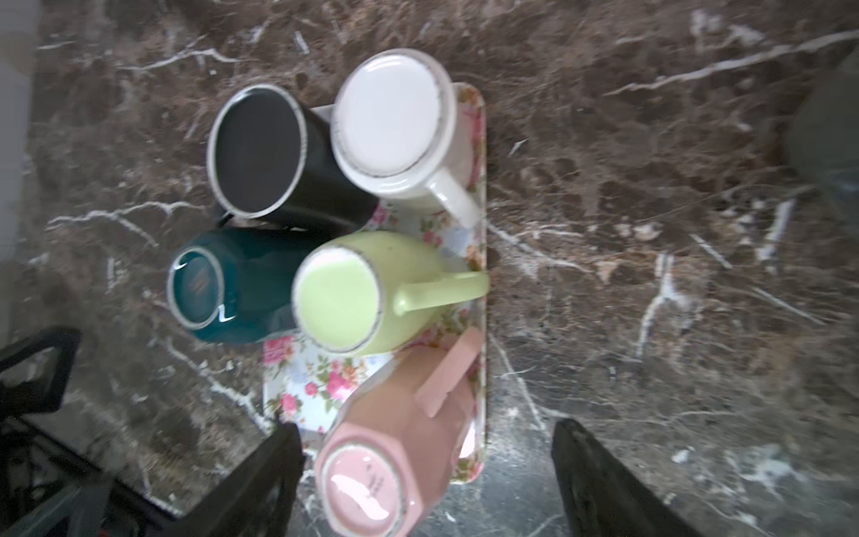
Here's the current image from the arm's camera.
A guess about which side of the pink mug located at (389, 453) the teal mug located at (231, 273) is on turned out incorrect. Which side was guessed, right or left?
Right.
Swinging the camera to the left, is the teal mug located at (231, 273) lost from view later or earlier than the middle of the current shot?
Later.
